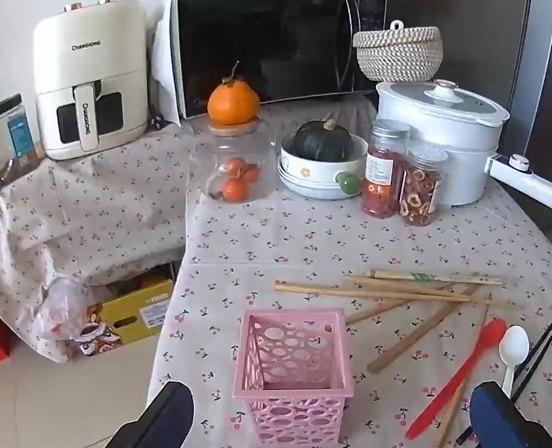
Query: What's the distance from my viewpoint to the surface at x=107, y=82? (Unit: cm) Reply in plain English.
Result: 56.9 cm.
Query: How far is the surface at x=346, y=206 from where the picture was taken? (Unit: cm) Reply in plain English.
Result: Close to 57.8 cm.
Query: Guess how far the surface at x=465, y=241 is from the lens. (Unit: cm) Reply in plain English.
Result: That's 49.1 cm.
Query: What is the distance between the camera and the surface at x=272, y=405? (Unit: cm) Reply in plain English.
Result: About 21.7 cm from the camera.
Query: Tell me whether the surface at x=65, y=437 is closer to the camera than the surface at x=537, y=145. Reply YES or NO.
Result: YES
